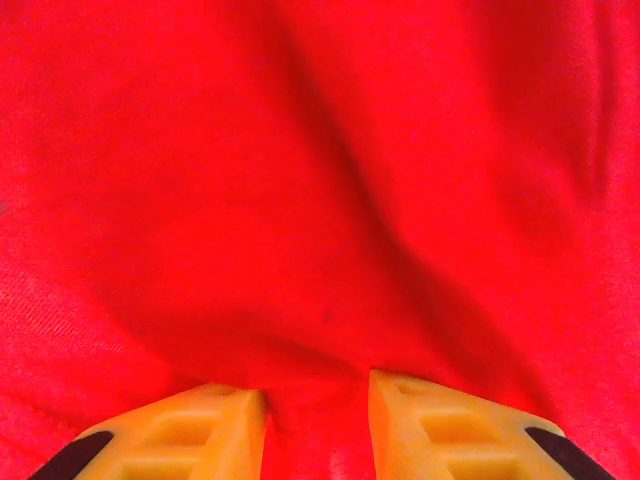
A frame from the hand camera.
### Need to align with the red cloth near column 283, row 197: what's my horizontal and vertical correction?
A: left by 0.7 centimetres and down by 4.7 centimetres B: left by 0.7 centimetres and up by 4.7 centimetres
B

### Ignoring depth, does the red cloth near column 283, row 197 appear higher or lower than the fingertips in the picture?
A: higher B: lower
A

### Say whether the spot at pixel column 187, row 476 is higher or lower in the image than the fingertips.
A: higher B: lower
B

